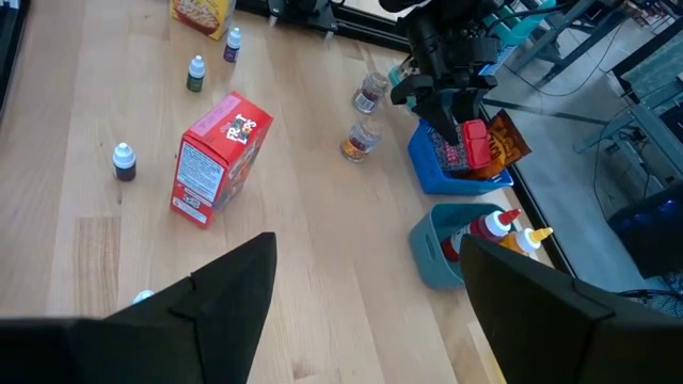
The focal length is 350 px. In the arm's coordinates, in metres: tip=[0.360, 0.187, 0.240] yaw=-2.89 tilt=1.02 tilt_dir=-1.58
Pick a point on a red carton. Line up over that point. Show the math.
Red carton: pixel (221, 142)
Going straight down, the gripper lands at: (237, 363)
Error right in the picture ≈ -0.056 m
Error up in the picture ≈ 0.135 m
Picture right, in the arm's axes = (cos(yaw), sin(yaw)) = (cos(-2.89), sin(-2.89)) = (-0.969, -0.249)
Picture up, in the arm's axes = (-sin(yaw), cos(yaw)) = (0.249, -0.969)
Move = error right × picture right + error up × picture up = -0.056 × (-0.969, -0.249) + 0.135 × (0.249, -0.969) = (0.088, -0.117) m
Goal = tip + move = (0.360, 0.187) + (0.088, -0.117) = (0.448, 0.070) m
Distance to move = √(0.088² + (-0.117)²) = 0.146 m
Lined up before the move (within 0.02 m)? 0.146 ≥ 0.02, so no
